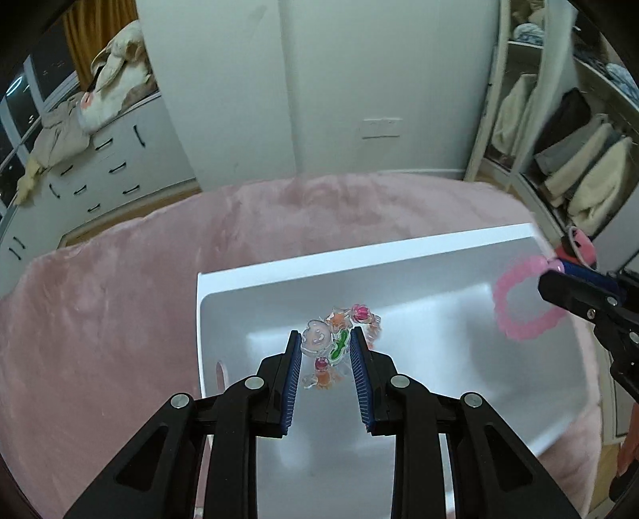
Give me the range from the camera to the spot at column 136, row 364. Use m. Roughly is fine.
0.21 m
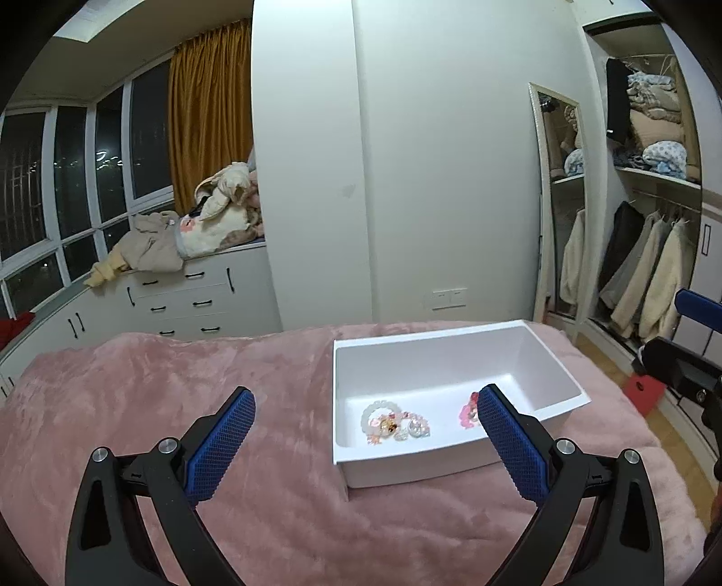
Give me the range from the camera to the spot at column 289, row 352. Use m. Roughly is fine.
0.52 m
